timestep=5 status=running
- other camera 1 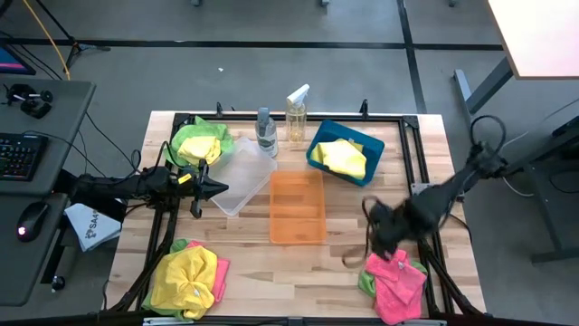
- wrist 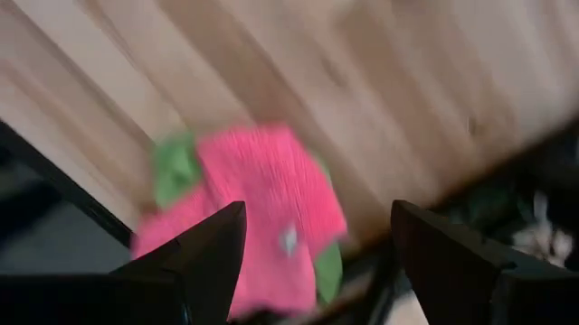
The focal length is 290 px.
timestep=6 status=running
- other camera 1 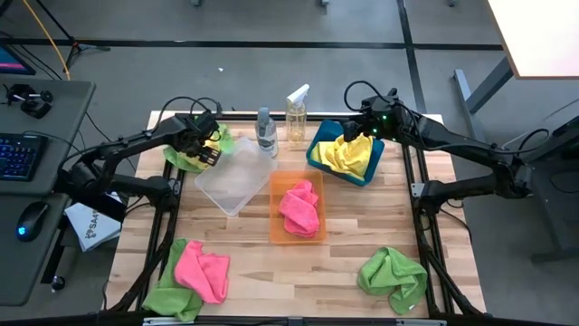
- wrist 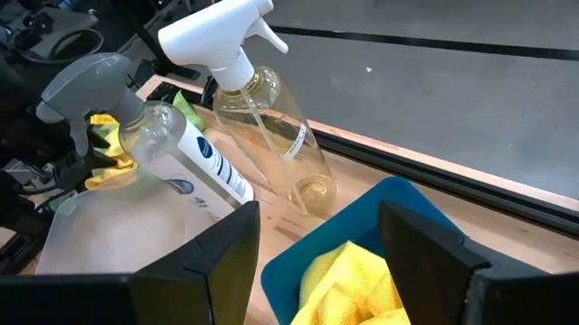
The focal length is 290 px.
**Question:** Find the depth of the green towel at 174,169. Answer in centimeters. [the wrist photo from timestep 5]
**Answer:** About 26.0 centimeters

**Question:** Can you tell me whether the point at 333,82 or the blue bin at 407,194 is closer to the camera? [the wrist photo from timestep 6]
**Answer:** The blue bin at 407,194

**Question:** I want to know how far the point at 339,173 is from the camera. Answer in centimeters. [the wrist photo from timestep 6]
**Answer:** About 42.6 centimeters

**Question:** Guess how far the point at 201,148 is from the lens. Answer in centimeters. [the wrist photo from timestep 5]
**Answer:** About 24.4 centimeters

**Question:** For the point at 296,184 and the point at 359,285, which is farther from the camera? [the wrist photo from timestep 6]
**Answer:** The point at 296,184

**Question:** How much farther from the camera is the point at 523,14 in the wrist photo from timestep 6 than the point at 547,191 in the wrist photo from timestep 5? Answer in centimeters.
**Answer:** 140.3 centimeters

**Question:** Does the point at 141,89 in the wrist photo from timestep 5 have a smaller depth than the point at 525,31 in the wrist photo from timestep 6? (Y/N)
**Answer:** Y

